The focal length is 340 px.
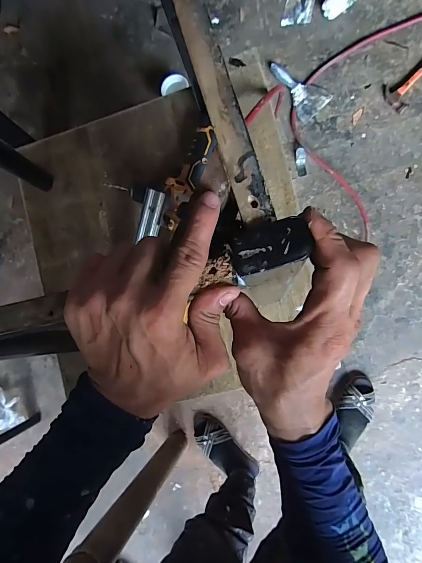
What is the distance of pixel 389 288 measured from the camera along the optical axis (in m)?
1.06

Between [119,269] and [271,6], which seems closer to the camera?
[119,269]

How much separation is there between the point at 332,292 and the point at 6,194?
143.3 cm

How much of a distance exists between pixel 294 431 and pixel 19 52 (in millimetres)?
1701

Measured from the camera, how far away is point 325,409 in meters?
0.26

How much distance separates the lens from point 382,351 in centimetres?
104.3

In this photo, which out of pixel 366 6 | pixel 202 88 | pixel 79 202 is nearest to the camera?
pixel 202 88

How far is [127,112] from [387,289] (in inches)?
35.19

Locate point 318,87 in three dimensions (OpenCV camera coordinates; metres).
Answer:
(0.354, -0.638, 1.131)

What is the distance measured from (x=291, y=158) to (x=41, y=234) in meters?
0.81

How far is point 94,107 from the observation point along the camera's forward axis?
120.5cm

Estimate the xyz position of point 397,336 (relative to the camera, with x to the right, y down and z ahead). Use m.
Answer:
(0.585, 0.173, 1.045)

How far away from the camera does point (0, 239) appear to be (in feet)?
4.26

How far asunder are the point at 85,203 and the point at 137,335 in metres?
0.59

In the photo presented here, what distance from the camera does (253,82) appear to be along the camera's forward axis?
671 millimetres

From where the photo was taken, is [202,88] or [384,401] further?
[384,401]

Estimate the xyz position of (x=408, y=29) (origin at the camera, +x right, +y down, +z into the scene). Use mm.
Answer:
(634, -805, 1105)

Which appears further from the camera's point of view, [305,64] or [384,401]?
[305,64]

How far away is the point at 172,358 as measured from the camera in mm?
209

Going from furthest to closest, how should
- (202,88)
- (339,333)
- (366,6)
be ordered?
(366,6)
(202,88)
(339,333)

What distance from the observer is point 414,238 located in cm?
105.9

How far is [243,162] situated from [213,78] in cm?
6.4

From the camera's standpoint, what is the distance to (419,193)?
1.06 metres
